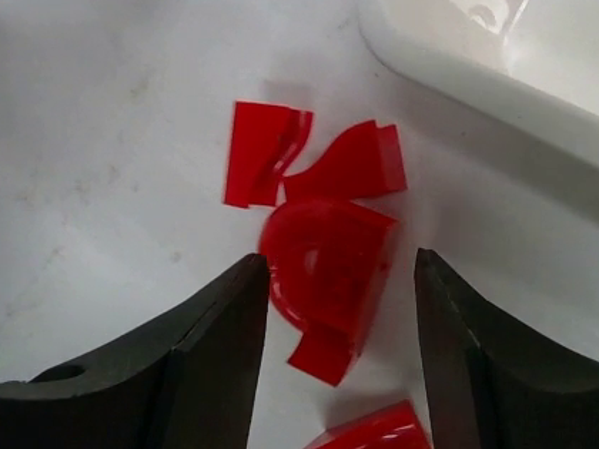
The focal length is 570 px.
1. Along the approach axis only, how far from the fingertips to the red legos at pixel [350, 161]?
2.2cm
